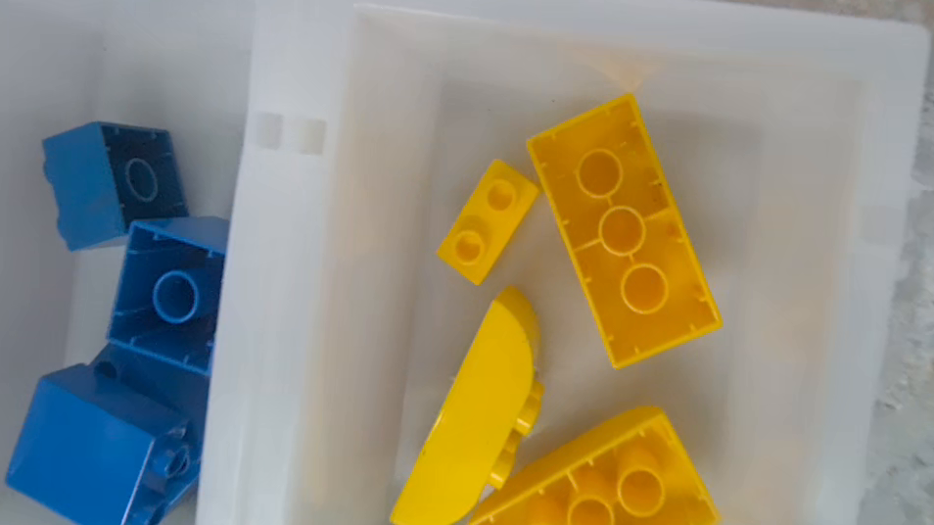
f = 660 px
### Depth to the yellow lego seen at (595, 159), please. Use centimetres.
Roughly 18.5 centimetres.

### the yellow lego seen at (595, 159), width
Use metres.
Roughly 0.032 metres.

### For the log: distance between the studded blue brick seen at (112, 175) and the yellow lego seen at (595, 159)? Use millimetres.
Roughly 140 millimetres.

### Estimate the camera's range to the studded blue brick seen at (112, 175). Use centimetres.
Roughly 19.1 centimetres.

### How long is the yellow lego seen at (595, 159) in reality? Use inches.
Roughly 2.6 inches.

